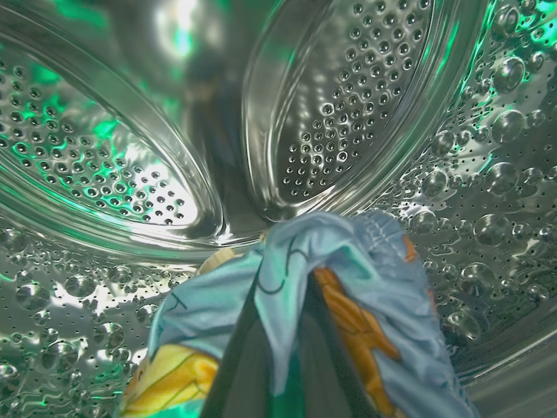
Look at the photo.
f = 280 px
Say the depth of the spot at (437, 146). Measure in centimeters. 28 cm.
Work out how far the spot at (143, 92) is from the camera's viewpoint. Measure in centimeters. 24 cm.
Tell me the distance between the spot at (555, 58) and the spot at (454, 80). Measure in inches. 4 in.
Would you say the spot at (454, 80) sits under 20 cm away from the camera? No.
